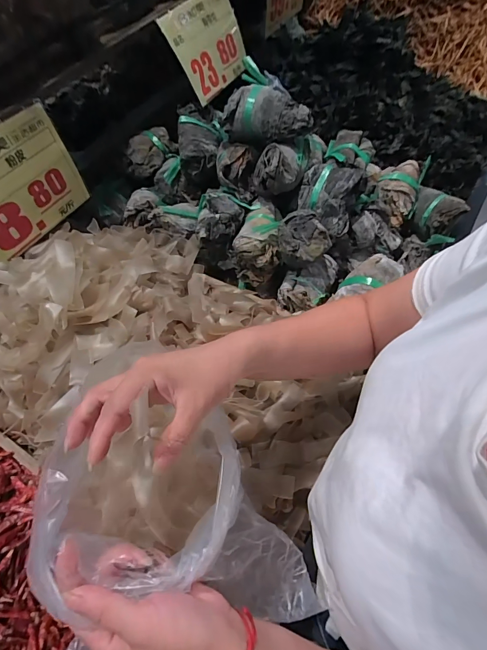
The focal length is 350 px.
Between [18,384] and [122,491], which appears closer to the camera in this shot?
[122,491]

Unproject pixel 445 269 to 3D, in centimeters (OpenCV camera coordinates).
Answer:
(15.8, -4.1, 29.2)

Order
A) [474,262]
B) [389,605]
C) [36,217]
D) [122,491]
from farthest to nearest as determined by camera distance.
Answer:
[36,217] > [122,491] > [474,262] > [389,605]

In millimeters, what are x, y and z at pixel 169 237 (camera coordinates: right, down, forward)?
(-133, -148, 629)

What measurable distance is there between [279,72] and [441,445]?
0.900 metres

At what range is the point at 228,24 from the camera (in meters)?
0.765

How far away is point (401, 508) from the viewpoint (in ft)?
0.653

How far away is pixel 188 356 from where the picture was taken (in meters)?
0.276

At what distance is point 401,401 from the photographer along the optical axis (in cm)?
24.4

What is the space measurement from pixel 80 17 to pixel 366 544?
2.422 ft

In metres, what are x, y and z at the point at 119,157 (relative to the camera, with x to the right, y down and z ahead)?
(-0.239, -0.311, 0.694)

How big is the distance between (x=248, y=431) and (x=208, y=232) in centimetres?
33.1

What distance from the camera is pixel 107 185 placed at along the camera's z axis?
0.702 meters

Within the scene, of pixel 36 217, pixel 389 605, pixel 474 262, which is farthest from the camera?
pixel 36 217

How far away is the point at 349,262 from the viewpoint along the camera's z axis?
63.3 cm

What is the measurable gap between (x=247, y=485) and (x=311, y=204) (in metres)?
0.436

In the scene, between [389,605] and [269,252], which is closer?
[389,605]

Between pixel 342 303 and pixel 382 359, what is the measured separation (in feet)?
0.399

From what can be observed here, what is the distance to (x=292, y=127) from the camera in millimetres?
570

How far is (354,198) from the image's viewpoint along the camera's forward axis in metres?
0.583

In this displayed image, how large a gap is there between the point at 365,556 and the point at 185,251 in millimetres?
518

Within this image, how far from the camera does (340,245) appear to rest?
2.020 ft

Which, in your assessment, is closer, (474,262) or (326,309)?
(474,262)
